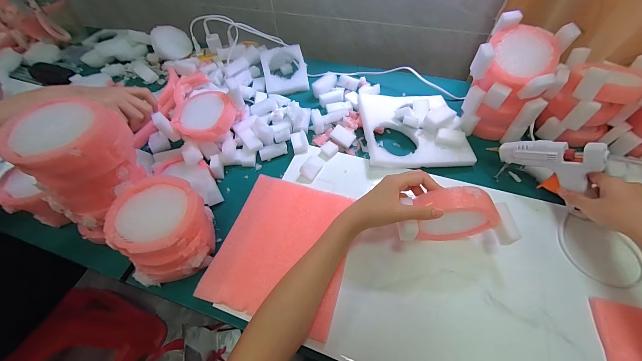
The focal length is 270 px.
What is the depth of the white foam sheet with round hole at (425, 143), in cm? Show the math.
Opposite edges: (366, 144), (469, 144)
Physical size: about 18.9 cm
Size in pixels = 469 - 366 = 103 px
Distance from the camera = focal length * physical size / size in pixels = 270 * 18.9 / 103 = 49.5 cm
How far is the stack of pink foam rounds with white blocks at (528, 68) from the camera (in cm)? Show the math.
Opposite edges: (520, 11), (482, 138)
Physical size: about 21.7 cm
Size in pixels = sqrt((520 - 482)^2 + (138 - 11)^2) = 133 px
Distance from the camera = focal length * physical size / size in pixels = 270 * 21.7 / 133 = 44.1 cm
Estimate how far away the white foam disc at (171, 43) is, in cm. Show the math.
Opposite edges: (151, 43), (192, 43)
Physical size: about 10.0 cm
Size in pixels = 192 - 151 = 41 px
Distance from the camera = focal length * physical size / size in pixels = 270 * 10.0 / 41 = 65.9 cm
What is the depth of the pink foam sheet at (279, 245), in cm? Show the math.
Opposite edges: (296, 183), (250, 315)
Physical size: about 19.7 cm
Size in pixels = sqrt((296 - 250)^2 + (315 - 183)^2) = 140 px
Distance from the camera = focal length * physical size / size in pixels = 270 * 19.7 / 140 = 38.0 cm
